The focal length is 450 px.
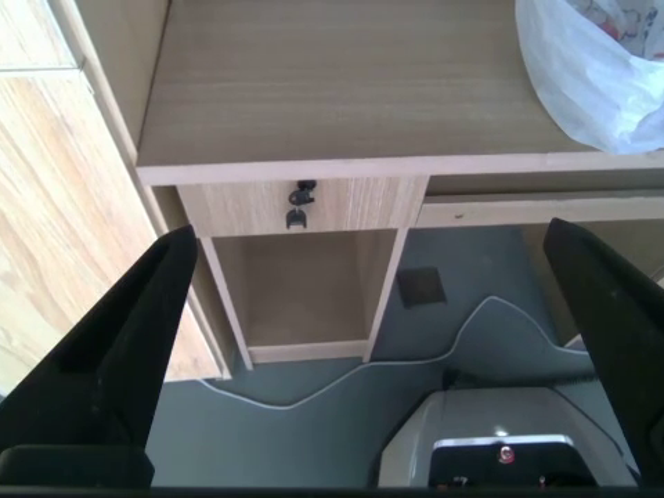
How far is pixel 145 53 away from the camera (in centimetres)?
50.7

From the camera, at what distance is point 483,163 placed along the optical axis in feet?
1.645

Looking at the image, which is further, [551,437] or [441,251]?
[441,251]

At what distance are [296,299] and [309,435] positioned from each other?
0.300 meters

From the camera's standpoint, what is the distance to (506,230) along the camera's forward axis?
1311 mm

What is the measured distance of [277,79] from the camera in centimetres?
54.7

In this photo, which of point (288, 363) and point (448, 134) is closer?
point (448, 134)

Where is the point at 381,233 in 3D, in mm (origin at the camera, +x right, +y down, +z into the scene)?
(84, -26, 779)

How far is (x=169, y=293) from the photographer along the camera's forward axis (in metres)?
0.115

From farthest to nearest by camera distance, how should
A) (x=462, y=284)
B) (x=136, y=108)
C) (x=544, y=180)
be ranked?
(x=462, y=284)
(x=544, y=180)
(x=136, y=108)

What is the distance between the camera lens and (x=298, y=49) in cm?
58.3

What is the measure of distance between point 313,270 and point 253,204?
1.828 feet

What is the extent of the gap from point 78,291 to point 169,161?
0.299 meters

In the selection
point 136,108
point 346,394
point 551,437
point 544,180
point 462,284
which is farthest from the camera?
point 462,284

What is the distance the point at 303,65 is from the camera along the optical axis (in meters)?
0.565

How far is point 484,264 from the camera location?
1.244 metres

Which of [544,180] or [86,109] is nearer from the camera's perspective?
[86,109]

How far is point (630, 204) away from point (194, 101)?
0.577 meters

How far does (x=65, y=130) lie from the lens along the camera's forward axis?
1.350 ft

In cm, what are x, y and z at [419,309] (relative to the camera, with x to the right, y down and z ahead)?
(22.5, 15.7, 116.2)

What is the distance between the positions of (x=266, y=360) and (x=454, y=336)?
0.466 m

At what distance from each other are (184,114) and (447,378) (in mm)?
842

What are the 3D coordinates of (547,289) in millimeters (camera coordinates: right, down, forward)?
(562, 108, 1180)
